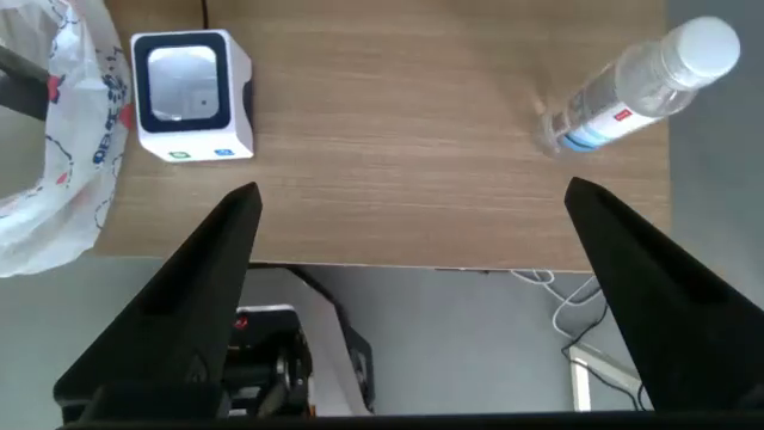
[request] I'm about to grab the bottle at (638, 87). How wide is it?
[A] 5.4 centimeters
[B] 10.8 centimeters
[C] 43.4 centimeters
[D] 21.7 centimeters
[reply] A
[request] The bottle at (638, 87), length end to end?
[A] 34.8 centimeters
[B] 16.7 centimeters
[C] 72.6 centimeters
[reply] B
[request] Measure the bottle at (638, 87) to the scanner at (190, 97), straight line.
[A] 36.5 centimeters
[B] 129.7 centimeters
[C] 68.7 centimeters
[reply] A
